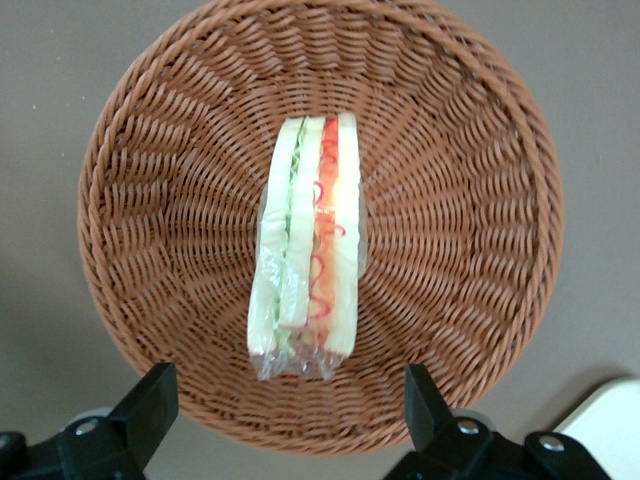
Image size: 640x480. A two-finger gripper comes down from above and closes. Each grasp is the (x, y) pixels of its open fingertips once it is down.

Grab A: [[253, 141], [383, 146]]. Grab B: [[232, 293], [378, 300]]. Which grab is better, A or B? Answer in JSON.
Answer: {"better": "B", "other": "off_balance"}

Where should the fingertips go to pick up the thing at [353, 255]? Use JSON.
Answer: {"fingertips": [[227, 295], [390, 276]]}

